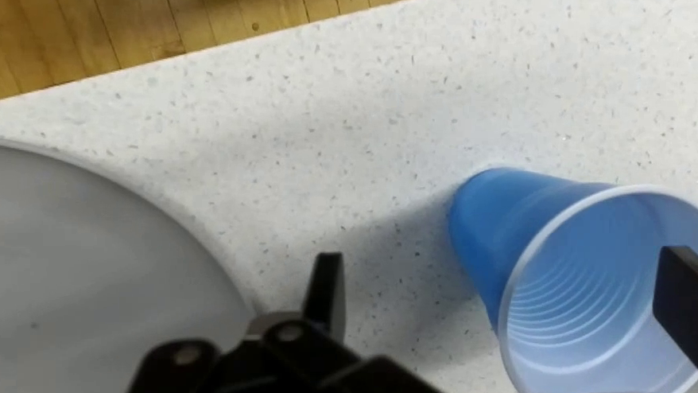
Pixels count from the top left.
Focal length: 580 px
Input: Is the surface at [440, 374] more in the foreground than the surface at [253, 116]? Answer in JSON.
Output: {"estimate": false}
Input: what is distance of the surface at [453, 140] to the camera
[m] Answer in JSON.
Output: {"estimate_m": 0.295}
Input: What's the depth to the surface at [188, 42], in m? Answer in JSON.
Output: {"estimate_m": 1.080}
Input: Give the 3D distance separating the surface at [227, 138] and the surface at [188, 42]. [m] Answer in JSON.
Output: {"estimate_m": 0.868}
